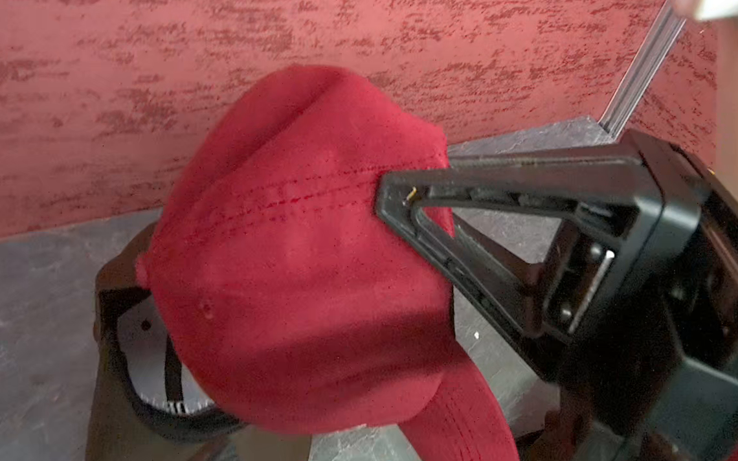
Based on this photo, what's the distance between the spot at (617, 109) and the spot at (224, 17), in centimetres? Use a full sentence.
The spot at (617, 109) and the spot at (224, 17) sit about 69.6 centimetres from each other.

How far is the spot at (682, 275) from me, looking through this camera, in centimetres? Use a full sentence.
From the lens, the spot at (682, 275) is about 10.5 centimetres away.

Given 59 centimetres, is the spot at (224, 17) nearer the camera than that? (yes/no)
yes

